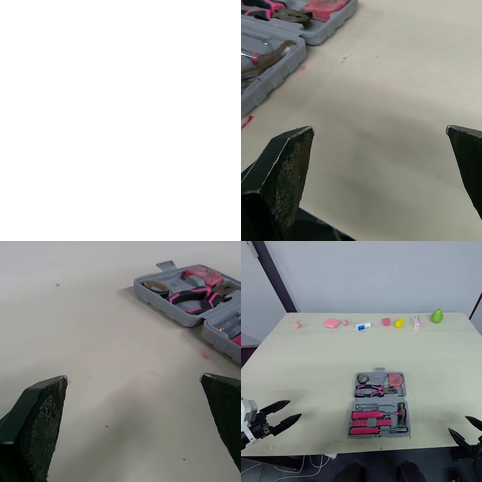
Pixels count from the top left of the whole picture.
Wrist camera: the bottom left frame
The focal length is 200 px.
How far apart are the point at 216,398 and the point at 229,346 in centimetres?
16.1

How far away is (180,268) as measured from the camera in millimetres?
351

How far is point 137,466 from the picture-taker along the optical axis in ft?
0.427

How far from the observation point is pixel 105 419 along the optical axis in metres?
0.150

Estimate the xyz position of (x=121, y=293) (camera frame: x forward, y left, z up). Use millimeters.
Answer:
(304, -2, 104)

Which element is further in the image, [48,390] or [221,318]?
[221,318]

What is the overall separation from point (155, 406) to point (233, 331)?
164 millimetres

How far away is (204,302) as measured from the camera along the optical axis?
0.303 m

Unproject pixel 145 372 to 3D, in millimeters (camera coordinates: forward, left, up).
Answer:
(192, -25, -11)

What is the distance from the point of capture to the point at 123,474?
0.411ft

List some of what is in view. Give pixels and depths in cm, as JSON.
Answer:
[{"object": "case", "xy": [206, 296], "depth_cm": 30.7}]

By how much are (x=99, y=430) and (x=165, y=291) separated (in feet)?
0.728

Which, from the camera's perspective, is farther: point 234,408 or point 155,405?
point 155,405

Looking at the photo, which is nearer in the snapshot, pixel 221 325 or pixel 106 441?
pixel 106 441

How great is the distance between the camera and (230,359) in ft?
0.759

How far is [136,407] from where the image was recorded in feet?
0.532

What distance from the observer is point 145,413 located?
0.159 meters

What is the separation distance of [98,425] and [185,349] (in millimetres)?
139
